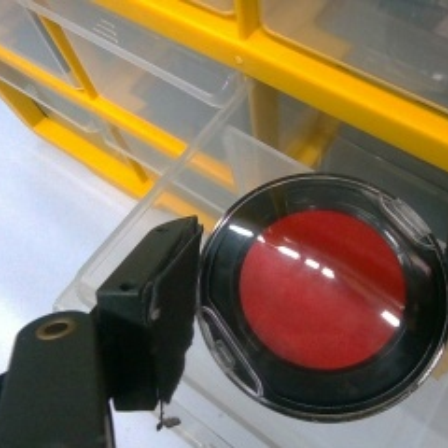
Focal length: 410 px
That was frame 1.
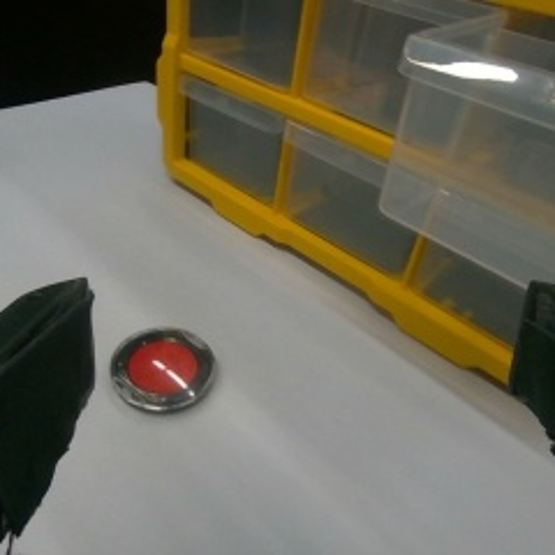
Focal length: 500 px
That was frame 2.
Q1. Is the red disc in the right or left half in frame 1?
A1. right

